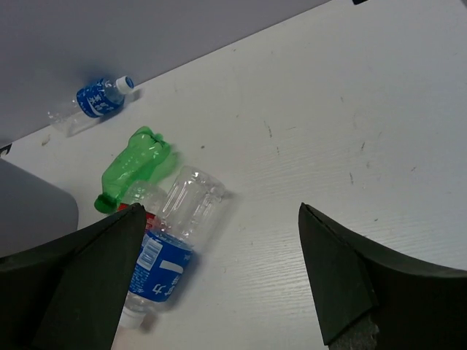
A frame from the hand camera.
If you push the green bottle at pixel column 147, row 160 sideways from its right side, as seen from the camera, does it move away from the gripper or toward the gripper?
Away from the gripper
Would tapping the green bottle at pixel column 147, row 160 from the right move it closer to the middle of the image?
No
